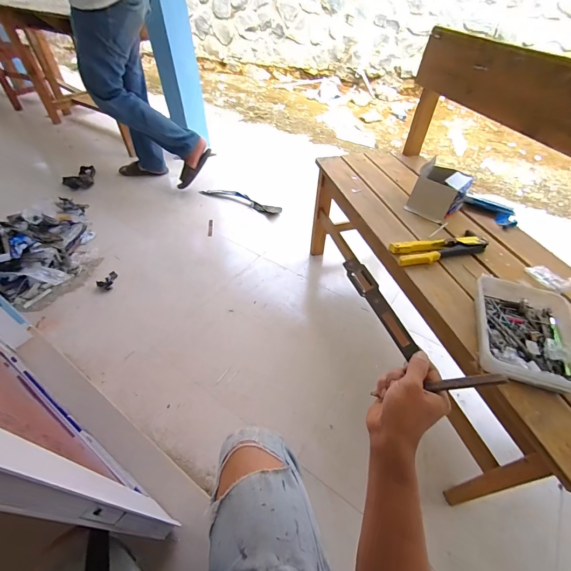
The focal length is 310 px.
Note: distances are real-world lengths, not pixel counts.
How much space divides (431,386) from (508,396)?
0.243 meters

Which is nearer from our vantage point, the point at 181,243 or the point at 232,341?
the point at 232,341

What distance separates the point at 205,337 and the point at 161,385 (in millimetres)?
212

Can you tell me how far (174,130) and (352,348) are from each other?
1452mm

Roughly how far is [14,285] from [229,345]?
2.973 feet

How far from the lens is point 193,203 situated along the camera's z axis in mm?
1697

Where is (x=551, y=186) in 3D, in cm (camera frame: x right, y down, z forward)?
(187.3, -69.5, 214.5)

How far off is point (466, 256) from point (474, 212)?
0.253 m

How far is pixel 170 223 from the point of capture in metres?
1.572

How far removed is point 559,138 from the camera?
26.74 inches

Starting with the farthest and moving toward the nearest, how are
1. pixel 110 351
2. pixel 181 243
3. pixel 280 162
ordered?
pixel 280 162 > pixel 181 243 > pixel 110 351

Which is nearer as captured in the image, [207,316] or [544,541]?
[544,541]

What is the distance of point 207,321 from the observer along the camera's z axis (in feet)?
3.739

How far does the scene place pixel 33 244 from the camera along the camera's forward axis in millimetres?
1290

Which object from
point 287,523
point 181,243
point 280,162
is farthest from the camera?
point 280,162

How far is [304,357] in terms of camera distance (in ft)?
3.497

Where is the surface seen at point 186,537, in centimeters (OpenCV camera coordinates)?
(-22.8, 57.8, 69.8)

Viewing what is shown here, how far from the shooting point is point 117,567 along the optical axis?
0.497 m

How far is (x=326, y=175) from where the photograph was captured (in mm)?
1112

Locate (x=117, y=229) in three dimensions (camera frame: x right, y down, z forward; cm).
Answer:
(-84.0, -28.2, 152.7)

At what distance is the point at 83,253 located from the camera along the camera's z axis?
136.4 cm

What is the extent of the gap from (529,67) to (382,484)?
93.5 cm

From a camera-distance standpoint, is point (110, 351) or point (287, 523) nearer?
point (287, 523)
